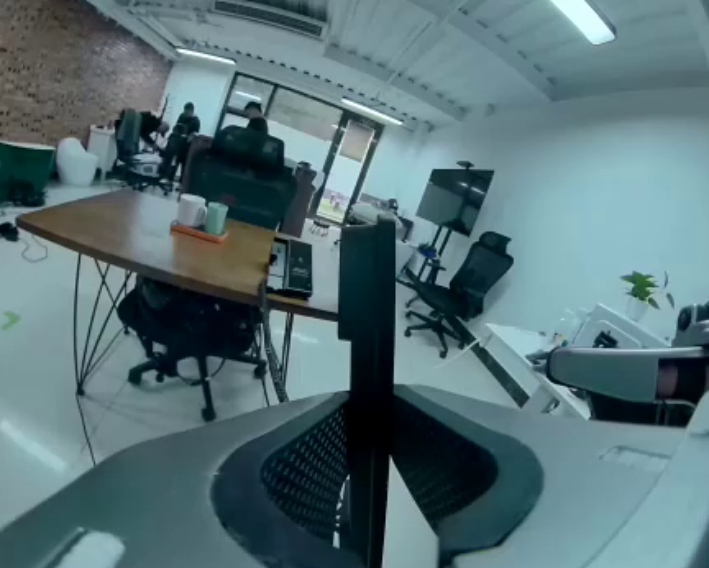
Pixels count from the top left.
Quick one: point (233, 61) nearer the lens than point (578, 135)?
No
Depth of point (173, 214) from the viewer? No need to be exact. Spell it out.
Seventy-six centimetres
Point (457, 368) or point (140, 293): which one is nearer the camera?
Point (140, 293)
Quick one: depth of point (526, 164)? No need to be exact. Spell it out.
One hundred ninety-seven centimetres
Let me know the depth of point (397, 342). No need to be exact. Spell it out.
One hundred ninety-four centimetres
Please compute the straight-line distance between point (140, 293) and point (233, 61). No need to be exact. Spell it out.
Four hundred seventy-five centimetres
